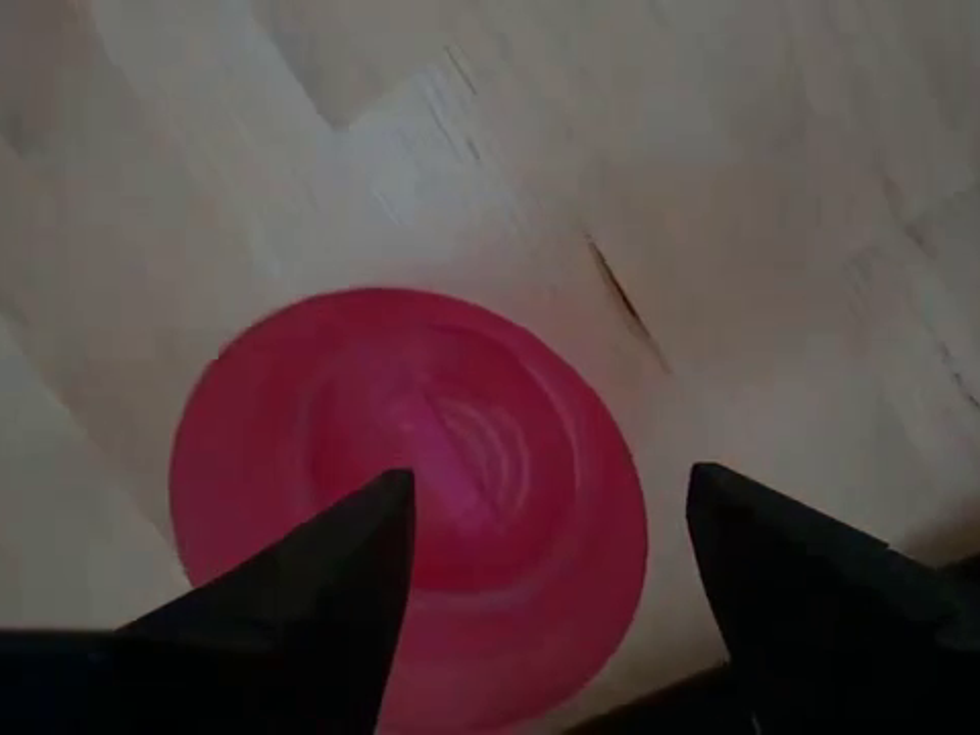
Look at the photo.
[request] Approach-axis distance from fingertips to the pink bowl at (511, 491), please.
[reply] 6.9 centimetres in the pointing direction.
